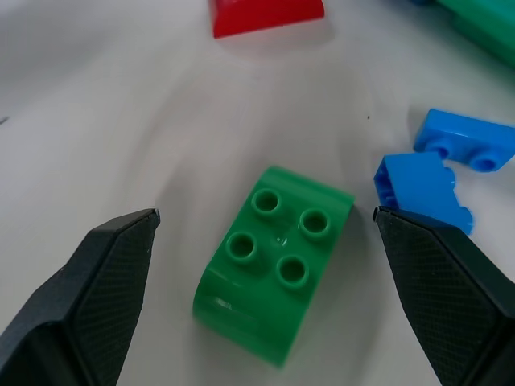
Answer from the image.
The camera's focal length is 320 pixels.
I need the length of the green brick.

approx. 5.5 cm

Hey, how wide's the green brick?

approx. 3.0 cm

